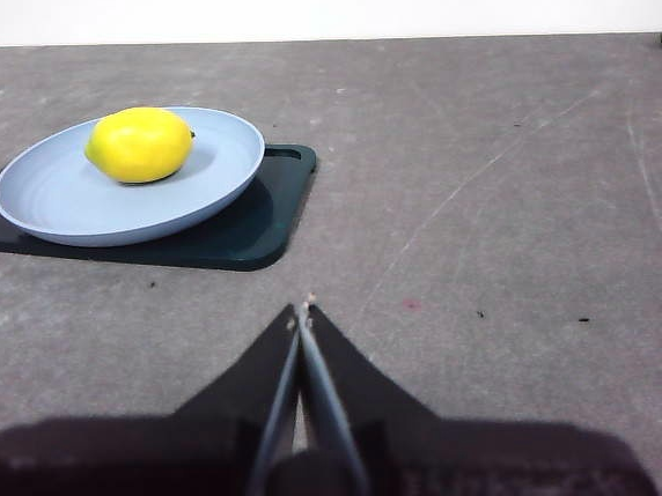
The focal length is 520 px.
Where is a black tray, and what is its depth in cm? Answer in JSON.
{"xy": [247, 236], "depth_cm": 35.0}
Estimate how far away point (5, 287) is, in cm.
33.5
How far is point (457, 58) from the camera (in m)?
0.637
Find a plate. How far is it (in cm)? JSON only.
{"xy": [51, 192], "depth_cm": 40.7}
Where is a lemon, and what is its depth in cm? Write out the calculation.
Location: (141, 143)
Endpoints: (87, 145), (191, 145)
Size in pixels = 191 - 87 = 104 px
Actual size: about 7.6 cm
Depth = focal length * actual size / size in pixels = 520 * 7.6 / 104 = 38.0 cm
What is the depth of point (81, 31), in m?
0.790
